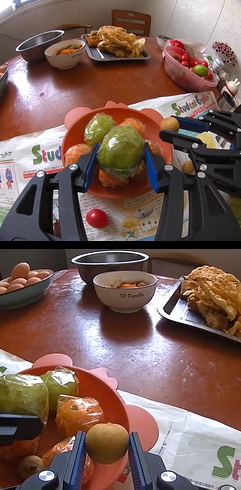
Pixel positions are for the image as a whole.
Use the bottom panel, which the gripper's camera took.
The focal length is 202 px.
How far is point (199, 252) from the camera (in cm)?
82.2
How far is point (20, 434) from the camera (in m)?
0.12
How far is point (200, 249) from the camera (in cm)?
80.9
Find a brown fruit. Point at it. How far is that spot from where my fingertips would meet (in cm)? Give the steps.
Where the fingertips would meet: pixel (108, 444), depth ≈ 12.9 cm
Brown fruit: pixel (106, 443), depth ≈ 10.8 cm
Forward = object depth - fingertip depth = 10.8 - 12.9 = -2.1 cm
Right of the fingertips ≈ -0.1 cm
Down from the fingertips ≈ -0.7 cm
Total distance = sqrt(forward^2 + right^2 + down^2) = sqrt((-2.1)^2 + (-0.1)^2 + (-0.7)^2) = 2.2 cm
